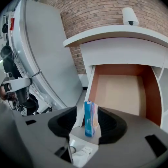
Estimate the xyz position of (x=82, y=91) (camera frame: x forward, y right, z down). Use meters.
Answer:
(0.975, -0.036, 0.140)

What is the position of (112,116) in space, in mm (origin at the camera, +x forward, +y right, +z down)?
(61, 43, 50)

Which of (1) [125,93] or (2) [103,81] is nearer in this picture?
(1) [125,93]

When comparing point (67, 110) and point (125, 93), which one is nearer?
point (67, 110)

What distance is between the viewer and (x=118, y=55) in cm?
11.0

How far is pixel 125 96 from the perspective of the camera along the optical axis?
0.627 feet

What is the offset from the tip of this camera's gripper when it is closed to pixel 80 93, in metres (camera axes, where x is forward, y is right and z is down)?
(0.823, -0.059, 0.120)

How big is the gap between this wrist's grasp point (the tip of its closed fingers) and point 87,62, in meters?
0.140

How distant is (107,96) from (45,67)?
1.637 ft

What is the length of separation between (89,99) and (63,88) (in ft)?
1.509

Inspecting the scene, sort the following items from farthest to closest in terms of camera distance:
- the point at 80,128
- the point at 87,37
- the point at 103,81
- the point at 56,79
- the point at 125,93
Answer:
the point at 56,79 → the point at 103,81 → the point at 125,93 → the point at 80,128 → the point at 87,37

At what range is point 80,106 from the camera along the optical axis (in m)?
0.754

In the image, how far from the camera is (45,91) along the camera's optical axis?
0.378 meters

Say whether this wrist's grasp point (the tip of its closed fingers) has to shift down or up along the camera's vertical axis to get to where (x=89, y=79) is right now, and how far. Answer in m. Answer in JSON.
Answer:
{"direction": "up", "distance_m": 0.072}

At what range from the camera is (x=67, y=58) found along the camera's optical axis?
57.7cm

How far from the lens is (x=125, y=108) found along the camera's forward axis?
0.168m

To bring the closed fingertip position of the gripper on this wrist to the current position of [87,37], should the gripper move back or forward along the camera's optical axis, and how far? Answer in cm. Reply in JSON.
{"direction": "back", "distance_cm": 2.7}

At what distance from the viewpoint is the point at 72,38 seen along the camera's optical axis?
8.4cm

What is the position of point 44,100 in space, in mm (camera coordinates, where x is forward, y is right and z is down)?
(729, -698, 286)

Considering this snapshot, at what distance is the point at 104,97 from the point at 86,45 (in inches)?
9.17

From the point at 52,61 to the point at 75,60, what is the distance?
0.420 metres

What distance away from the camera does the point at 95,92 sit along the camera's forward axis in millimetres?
249

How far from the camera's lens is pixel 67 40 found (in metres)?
0.090

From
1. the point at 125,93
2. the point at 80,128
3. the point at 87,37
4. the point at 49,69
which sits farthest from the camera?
the point at 49,69

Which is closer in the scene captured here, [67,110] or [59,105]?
[67,110]

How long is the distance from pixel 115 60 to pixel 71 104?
719mm

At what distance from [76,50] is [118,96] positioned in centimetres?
75.7
